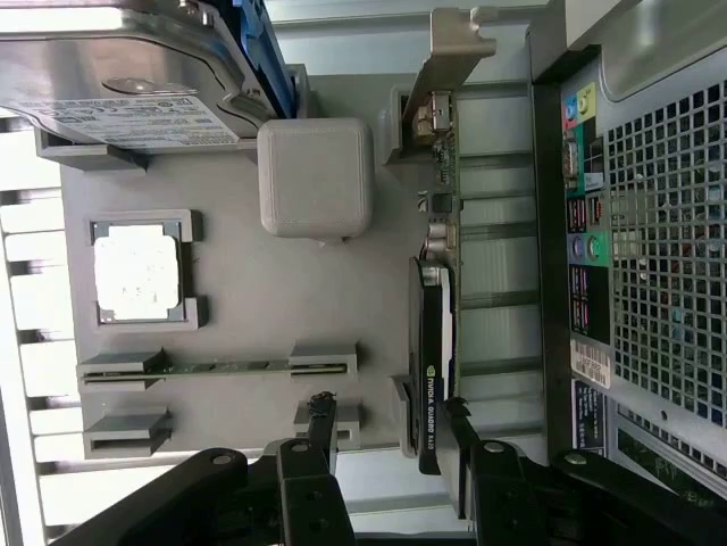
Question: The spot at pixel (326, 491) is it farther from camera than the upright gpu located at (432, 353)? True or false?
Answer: false

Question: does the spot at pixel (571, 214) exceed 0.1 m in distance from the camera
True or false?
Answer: true

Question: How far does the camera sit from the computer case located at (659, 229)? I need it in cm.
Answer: 17.0 cm

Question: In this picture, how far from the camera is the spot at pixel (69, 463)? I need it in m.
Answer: 0.266 m

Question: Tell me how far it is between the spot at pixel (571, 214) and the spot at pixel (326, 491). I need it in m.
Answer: 0.204 m

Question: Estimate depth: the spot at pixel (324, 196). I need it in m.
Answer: 0.110 m

